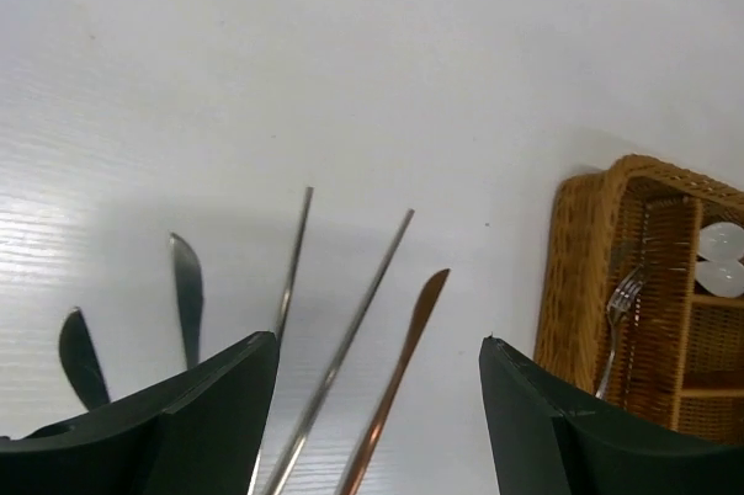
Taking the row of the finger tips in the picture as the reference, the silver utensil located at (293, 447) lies below it.
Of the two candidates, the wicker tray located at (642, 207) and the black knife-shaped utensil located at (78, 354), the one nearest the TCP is the black knife-shaped utensil.
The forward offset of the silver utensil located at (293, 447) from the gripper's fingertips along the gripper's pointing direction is 33 millimeters.
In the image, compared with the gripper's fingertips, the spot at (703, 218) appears higher.
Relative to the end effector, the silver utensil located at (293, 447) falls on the left.
